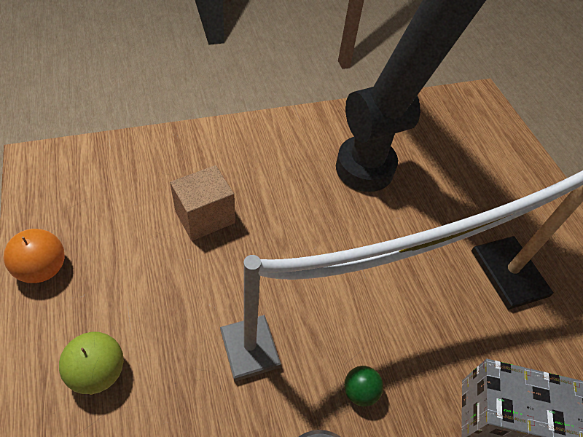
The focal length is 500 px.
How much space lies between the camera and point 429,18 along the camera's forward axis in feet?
1.607

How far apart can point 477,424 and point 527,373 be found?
74 mm

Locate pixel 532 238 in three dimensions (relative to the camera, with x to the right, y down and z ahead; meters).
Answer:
(0.294, 0.024, 0.609)

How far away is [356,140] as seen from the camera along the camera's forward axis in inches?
27.73

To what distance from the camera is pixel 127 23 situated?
2419 mm

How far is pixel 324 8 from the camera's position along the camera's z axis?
2.630 meters

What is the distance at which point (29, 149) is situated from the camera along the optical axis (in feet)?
2.422

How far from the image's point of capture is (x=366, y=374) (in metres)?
0.538

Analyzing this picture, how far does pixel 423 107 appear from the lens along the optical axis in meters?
0.863

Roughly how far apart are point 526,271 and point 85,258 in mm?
578

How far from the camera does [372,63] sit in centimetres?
238.8

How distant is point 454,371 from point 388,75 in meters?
0.358

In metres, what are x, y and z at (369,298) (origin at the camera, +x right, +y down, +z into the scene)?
(0.100, 0.102, 0.640)

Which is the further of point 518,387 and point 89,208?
point 89,208

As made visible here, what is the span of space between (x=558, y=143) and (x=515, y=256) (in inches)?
69.24

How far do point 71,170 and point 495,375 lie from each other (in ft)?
2.011

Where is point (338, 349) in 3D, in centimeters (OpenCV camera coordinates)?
(5.6, 15.6, 59.7)

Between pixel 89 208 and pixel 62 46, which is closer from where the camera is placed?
pixel 89 208

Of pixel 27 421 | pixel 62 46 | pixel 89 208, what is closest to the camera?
pixel 27 421

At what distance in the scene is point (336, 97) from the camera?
2.227 metres

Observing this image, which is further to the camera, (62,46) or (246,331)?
(62,46)

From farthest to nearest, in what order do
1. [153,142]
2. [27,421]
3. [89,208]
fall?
[153,142] > [89,208] > [27,421]

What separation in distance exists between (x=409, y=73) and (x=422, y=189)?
239mm
